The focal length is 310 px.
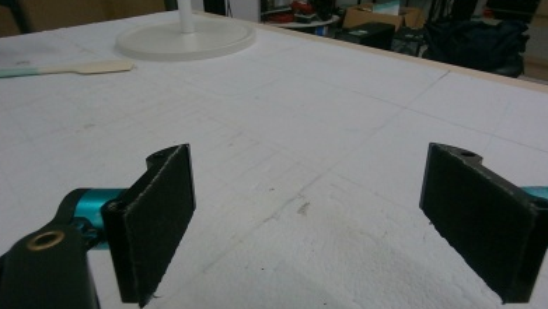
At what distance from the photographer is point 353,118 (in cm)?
26.5

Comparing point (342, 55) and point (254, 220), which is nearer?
point (254, 220)

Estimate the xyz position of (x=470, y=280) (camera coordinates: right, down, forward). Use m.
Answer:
(0.090, 0.058, 0.139)

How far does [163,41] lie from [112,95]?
160 mm

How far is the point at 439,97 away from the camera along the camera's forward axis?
0.30m

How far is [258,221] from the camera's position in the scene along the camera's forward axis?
0.554 ft

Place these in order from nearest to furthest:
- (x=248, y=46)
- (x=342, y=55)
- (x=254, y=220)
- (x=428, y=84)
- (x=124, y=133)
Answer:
(x=254, y=220)
(x=124, y=133)
(x=428, y=84)
(x=342, y=55)
(x=248, y=46)

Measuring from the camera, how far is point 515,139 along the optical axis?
23.5 centimetres

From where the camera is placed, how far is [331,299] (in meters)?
0.13

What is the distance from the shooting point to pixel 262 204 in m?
0.18

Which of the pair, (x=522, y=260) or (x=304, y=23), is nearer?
(x=522, y=260)

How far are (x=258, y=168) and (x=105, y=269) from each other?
0.10 meters

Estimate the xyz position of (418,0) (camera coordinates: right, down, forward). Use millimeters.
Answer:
(1321, -1411, 2736)

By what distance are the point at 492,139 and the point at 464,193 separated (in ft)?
0.63

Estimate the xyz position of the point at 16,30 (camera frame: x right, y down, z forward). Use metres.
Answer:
(-1.318, -0.638, 1.543)

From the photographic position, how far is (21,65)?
389mm

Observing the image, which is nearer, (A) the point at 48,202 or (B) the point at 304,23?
(A) the point at 48,202

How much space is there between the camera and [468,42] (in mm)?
933

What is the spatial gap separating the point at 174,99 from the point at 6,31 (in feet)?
6.02

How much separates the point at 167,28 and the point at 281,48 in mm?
200

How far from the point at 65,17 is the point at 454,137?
1979 mm

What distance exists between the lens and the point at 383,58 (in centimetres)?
39.6

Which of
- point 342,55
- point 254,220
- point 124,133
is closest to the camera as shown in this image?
point 254,220
